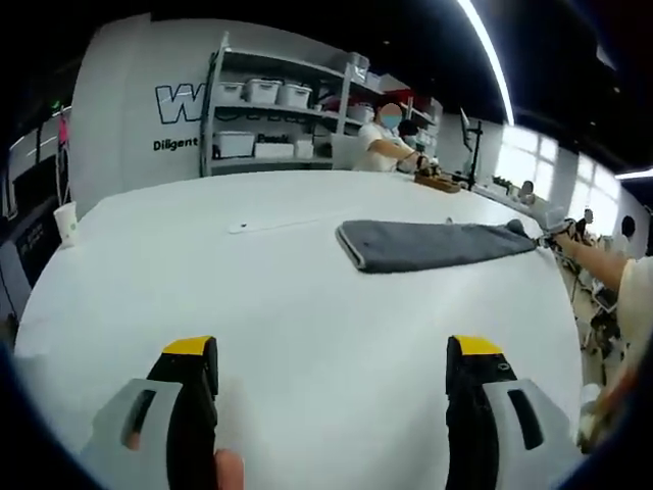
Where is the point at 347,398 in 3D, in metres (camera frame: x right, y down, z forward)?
(0.012, 0.111, 0.127)

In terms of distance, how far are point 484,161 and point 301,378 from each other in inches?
255.85

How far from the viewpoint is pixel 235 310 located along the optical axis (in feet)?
0.625

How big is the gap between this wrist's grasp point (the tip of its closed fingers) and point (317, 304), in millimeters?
95

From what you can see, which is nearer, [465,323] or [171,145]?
[465,323]

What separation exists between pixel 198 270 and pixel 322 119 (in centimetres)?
313.9

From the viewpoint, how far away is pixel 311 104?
8.450ft

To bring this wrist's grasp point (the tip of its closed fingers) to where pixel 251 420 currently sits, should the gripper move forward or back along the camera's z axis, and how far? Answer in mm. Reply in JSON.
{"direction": "back", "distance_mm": 24}

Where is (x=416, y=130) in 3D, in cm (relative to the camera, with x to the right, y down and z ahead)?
(88.1, -118.2, 188.1)

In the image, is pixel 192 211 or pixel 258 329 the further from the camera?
pixel 192 211

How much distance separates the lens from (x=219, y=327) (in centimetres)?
16.8

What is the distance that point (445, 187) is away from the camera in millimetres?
1160

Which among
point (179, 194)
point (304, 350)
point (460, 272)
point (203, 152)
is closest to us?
point (304, 350)

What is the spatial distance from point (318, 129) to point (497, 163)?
193.98 inches

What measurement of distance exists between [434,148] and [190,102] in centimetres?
471.9

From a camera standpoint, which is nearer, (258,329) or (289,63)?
(258,329)

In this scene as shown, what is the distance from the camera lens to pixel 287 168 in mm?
2766

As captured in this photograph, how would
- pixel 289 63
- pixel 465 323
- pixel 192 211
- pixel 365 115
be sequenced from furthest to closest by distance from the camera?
pixel 365 115 > pixel 289 63 > pixel 192 211 > pixel 465 323

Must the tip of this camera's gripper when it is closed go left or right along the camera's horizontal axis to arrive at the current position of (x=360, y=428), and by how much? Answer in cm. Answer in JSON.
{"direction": "right", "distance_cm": 2.2}

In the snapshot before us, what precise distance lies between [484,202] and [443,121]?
17.382 feet

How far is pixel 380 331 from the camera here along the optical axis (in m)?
0.193

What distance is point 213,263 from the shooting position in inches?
9.99

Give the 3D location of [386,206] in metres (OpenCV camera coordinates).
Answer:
(0.157, -0.109, 0.599)

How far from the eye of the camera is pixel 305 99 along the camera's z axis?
1.917 metres

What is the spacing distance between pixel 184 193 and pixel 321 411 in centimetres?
66.2

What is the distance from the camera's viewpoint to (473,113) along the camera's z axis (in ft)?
13.806

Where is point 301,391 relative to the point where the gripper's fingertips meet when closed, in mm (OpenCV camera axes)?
(-19, 55, 5)
